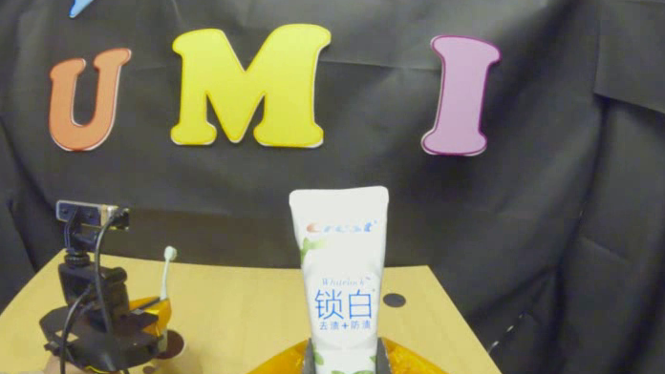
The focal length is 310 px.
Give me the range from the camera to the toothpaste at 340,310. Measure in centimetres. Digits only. 11.3
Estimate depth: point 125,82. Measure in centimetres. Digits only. 61.4
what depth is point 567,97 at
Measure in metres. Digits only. 0.597
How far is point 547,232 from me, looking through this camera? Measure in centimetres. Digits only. 69.6
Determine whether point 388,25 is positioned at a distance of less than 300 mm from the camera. No
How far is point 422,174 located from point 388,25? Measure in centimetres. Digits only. 39.8
